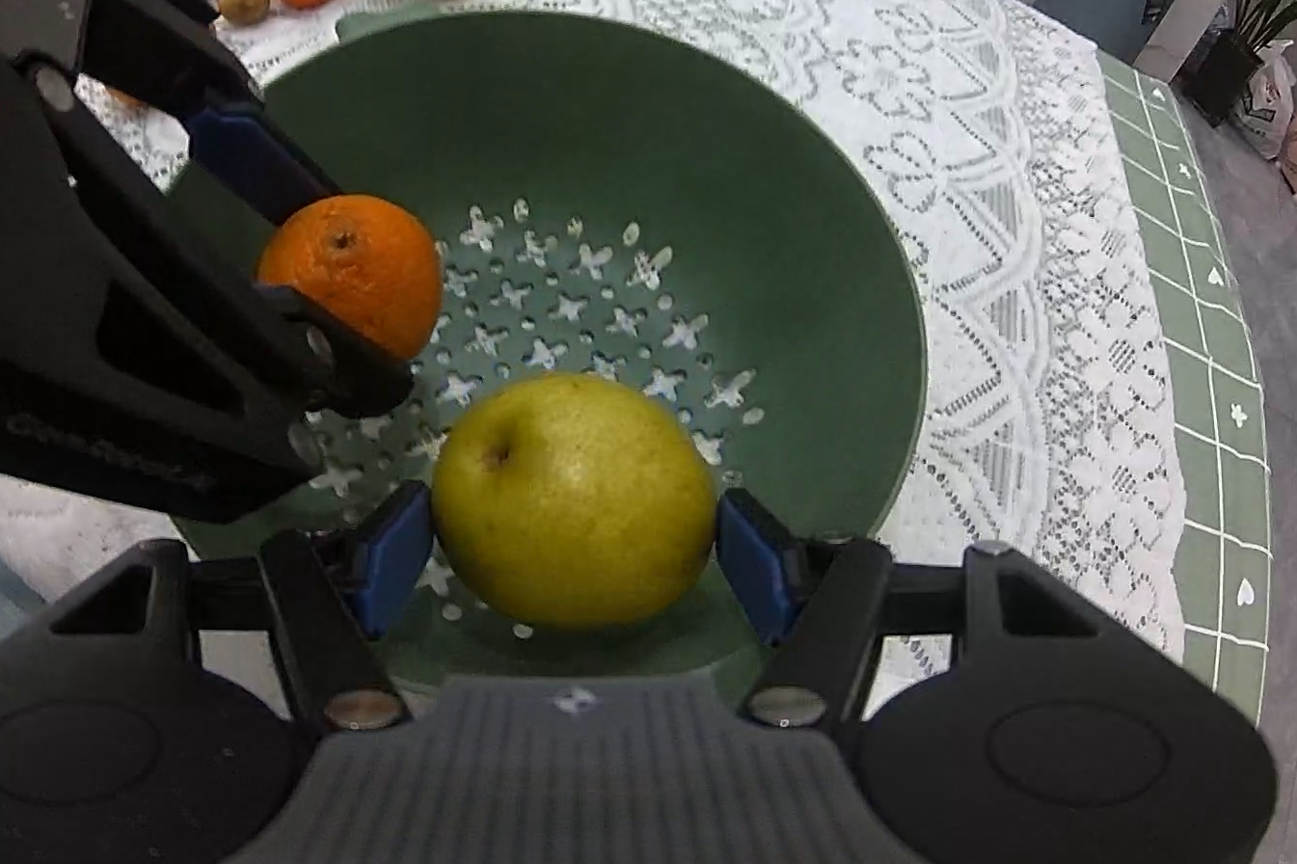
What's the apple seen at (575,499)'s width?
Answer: Approximately 2.1in
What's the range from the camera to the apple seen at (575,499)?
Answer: Approximately 4.9in
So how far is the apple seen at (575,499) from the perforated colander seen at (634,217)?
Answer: Approximately 6.1in
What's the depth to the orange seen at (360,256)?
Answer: Approximately 6.0in
